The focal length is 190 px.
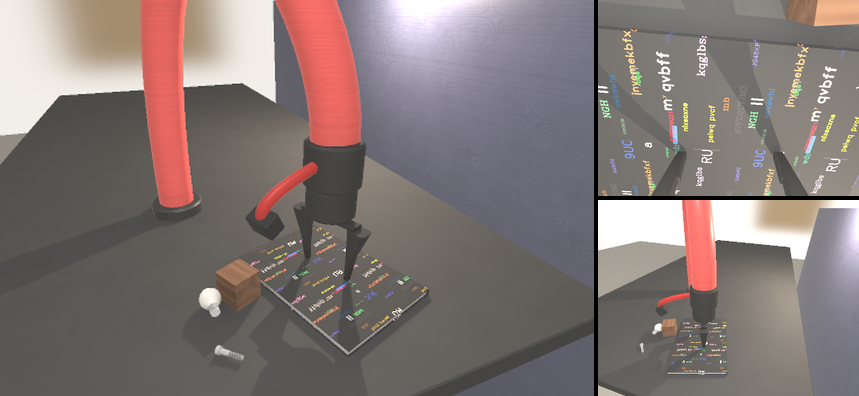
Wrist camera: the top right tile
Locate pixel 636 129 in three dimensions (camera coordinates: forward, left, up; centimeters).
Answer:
(13.1, 6.5, -2.2)

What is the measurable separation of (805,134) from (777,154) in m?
0.024

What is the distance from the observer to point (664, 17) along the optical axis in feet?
0.349

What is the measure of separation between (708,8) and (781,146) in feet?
0.345

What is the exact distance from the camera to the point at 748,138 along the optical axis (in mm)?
134

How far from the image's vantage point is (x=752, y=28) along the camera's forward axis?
0.109 m

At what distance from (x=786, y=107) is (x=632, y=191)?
0.487 ft

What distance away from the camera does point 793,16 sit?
0.308 feet

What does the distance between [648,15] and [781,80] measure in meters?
0.087

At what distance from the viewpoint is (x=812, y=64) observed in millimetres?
109

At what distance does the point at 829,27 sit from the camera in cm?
10.8

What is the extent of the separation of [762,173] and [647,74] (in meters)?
0.113

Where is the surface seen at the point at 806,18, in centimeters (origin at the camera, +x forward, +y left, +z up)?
(7.8, -3.3, 3.4)

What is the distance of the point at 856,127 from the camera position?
0.423ft

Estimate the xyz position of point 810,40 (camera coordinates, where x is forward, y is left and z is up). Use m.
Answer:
(0.112, -0.049, 0.035)

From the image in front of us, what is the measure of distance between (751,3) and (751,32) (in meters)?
0.015

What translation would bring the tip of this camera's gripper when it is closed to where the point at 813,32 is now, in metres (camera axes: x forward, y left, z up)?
(-0.030, -0.049, 0.081)

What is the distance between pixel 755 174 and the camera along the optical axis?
0.151m

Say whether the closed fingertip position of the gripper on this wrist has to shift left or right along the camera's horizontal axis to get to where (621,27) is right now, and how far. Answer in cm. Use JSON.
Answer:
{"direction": "left", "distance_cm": 6.4}

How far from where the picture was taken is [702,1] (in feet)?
0.337
